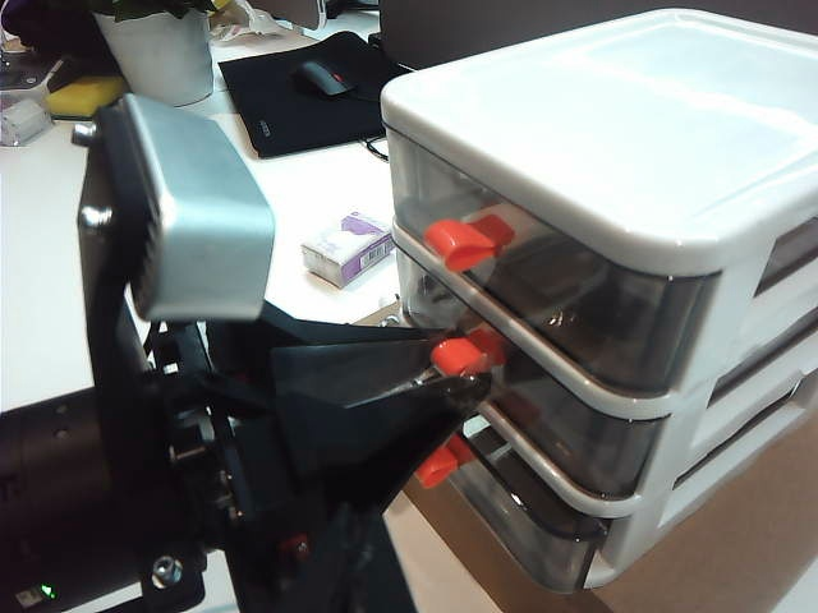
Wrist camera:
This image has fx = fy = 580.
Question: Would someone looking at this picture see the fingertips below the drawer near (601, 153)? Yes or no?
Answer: Yes.

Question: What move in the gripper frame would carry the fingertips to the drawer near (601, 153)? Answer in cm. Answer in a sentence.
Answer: Shift 5.9 cm right, 3.2 cm up and 10.2 cm forward.

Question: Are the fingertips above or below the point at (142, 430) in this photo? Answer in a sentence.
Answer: The fingertips appear below the point at (142, 430) in the photo.

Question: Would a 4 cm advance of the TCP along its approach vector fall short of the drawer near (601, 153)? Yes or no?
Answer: yes

